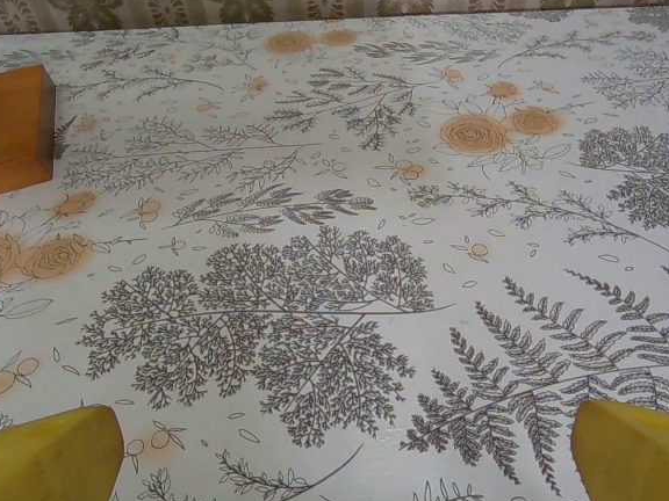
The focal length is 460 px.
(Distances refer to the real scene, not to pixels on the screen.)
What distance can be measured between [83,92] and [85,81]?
0.02 metres

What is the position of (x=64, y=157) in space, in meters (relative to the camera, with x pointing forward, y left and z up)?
(0.286, 0.170, 0.059)

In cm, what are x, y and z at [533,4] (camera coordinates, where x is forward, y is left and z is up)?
(39.0, -17.4, 21.5)

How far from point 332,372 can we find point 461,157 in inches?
5.94

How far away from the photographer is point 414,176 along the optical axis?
0.25 metres

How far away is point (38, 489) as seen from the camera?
70 mm

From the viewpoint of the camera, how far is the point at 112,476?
91mm

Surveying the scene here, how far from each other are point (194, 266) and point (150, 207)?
5.5cm

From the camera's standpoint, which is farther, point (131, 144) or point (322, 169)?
point (131, 144)

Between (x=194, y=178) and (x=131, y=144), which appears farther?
(x=131, y=144)

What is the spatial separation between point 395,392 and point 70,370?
0.441 feet

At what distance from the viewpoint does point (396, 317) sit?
7.69 inches

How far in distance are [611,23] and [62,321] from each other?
0.43 m

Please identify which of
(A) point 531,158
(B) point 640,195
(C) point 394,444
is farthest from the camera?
(A) point 531,158

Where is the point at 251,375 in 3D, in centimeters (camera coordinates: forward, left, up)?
(18.2, 3.3, -5.0)

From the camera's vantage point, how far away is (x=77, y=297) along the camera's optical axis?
21.3 centimetres

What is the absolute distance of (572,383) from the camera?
171mm

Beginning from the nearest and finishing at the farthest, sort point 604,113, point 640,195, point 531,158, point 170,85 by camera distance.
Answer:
1. point 640,195
2. point 531,158
3. point 604,113
4. point 170,85

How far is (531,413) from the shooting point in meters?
0.17

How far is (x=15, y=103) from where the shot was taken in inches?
11.72

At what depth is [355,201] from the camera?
0.24 m

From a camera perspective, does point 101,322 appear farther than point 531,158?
No

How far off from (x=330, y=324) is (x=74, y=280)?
12.8 centimetres
